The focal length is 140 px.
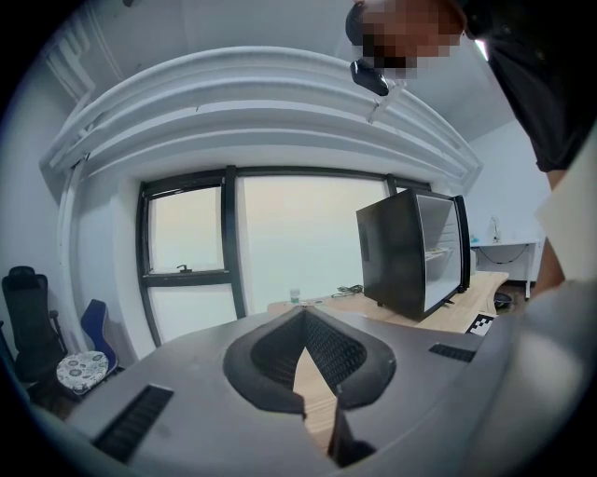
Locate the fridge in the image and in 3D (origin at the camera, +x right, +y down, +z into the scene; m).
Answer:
[410, 252], at (0.381, 0.050, 0.414)

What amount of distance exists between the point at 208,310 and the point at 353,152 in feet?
5.720

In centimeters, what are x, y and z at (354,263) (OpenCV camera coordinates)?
(49.7, 23.2, 125.7)

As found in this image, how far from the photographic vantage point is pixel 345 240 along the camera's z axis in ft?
4.129

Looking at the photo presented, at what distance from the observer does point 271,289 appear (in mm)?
1093

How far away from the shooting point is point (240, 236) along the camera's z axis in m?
1.075

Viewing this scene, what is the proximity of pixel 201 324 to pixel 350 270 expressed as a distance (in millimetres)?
1379

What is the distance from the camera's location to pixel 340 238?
49.20 inches

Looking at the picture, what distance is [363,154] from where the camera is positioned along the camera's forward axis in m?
1.050

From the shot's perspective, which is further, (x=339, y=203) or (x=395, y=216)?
(x=339, y=203)

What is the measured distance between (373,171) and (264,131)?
1.177 m

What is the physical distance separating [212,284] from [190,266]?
0.805 feet

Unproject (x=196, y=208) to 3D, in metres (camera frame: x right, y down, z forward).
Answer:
(-0.850, -0.247, 0.985)

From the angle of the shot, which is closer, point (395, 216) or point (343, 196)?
point (395, 216)

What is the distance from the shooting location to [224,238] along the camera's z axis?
97.4 centimetres

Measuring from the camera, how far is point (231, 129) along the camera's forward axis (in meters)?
0.797

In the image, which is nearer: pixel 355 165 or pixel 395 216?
pixel 395 216

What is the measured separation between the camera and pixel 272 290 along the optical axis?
3.589 ft
